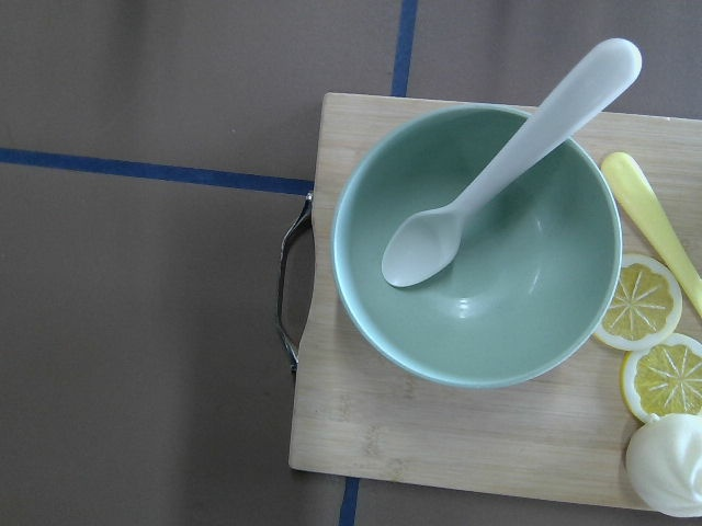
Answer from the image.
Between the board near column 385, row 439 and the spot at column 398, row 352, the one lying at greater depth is the board near column 385, row 439.
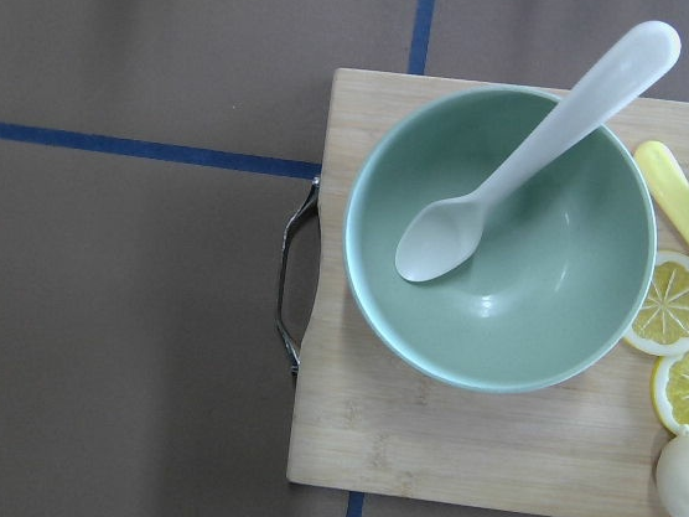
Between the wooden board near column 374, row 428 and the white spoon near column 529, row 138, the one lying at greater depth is the wooden board.
